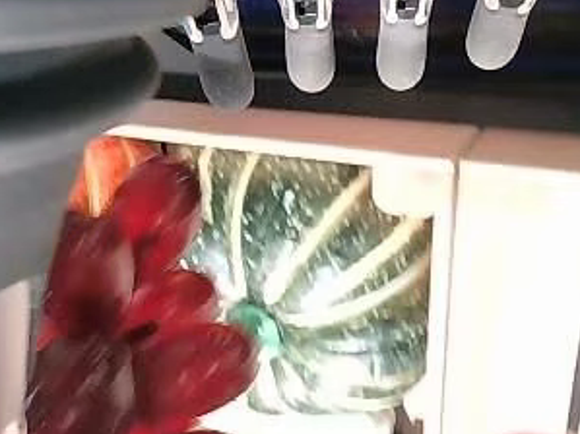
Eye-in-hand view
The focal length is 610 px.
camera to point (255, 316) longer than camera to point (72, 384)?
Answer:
Yes.
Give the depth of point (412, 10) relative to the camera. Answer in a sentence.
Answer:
From the viewpoint of this photo, point (412, 10) is 16.2cm away.
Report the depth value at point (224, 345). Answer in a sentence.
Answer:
Point (224, 345) has a depth from the camera of 13.1cm.
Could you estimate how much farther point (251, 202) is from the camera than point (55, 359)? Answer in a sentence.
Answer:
The extra depth of point (251, 202) over point (55, 359) is 28.0cm.
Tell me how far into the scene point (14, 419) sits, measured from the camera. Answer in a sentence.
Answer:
In camera coordinates, point (14, 419) has a depth of 7.5cm.
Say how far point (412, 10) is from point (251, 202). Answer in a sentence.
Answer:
Point (412, 10) and point (251, 202) sit about 24.6cm from each other.
